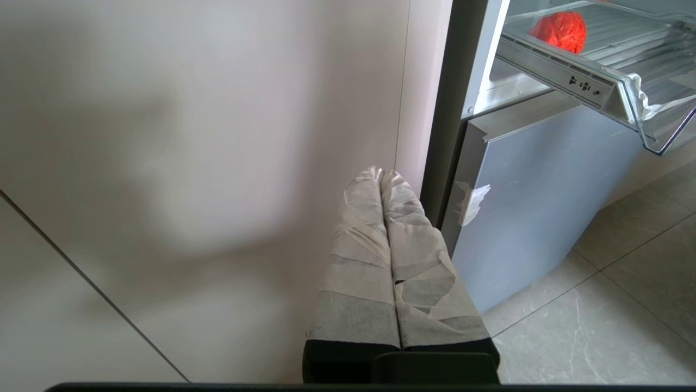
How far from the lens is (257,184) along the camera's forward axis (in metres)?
0.479

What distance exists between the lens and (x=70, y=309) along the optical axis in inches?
18.13

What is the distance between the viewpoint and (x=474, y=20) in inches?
18.69

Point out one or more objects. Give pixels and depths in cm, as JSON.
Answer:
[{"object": "white cabinet panel", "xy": [190, 164], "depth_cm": 41.4}]

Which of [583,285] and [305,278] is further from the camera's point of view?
[583,285]

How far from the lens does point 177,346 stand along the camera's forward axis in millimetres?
619

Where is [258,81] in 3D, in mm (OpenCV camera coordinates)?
(-95, -123, 391)

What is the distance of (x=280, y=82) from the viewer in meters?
0.403

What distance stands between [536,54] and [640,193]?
1439 millimetres

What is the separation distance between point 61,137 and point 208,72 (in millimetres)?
145

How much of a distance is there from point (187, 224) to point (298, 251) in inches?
7.99

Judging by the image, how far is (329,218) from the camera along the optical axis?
59.5 centimetres

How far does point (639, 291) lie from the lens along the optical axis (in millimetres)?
1229

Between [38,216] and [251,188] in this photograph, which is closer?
[38,216]

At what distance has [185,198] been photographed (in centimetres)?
43.9

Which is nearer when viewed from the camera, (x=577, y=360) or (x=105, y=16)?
(x=105, y=16)

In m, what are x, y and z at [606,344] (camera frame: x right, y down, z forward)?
(0.803, 0.459, 1.108)

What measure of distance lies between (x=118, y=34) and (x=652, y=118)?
561 mm
